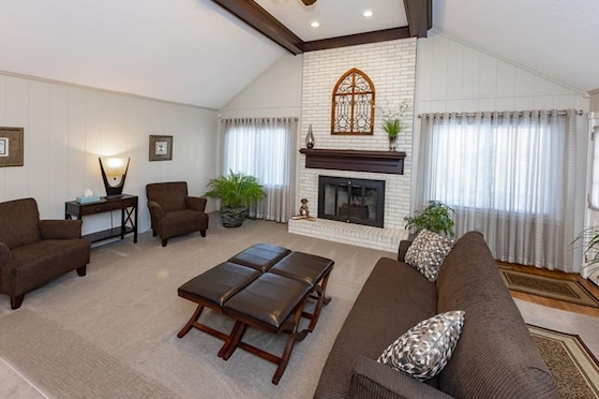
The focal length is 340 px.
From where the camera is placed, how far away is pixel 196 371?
227cm

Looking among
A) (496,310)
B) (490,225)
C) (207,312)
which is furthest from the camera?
(490,225)

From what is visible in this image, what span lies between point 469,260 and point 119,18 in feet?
14.2

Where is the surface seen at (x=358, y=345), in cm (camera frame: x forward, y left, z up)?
(190, -33, -83)

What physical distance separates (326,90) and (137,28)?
3147 mm

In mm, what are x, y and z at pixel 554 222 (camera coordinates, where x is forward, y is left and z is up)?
(4556, -3329, -308)

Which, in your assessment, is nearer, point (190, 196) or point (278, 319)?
point (278, 319)

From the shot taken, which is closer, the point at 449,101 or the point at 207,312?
the point at 207,312

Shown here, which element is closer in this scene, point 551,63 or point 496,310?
point 496,310

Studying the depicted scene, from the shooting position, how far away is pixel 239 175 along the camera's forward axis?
22.5ft

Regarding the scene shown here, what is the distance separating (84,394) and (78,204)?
3082mm

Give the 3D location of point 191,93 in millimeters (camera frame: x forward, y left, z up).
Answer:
(6190, 2005, 1940)

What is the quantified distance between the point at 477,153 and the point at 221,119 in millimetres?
5052

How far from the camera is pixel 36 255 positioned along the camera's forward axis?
320 centimetres

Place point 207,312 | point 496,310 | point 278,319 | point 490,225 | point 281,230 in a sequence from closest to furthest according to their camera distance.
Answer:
1. point 496,310
2. point 278,319
3. point 207,312
4. point 490,225
5. point 281,230

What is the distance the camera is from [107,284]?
141 inches

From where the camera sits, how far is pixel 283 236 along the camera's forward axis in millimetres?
5838

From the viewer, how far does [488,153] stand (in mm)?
4885

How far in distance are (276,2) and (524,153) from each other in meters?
3.87

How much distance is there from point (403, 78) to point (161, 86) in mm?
3897

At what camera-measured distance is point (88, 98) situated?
4.73m

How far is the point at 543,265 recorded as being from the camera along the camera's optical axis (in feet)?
15.3

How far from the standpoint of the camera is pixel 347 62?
19.1 ft
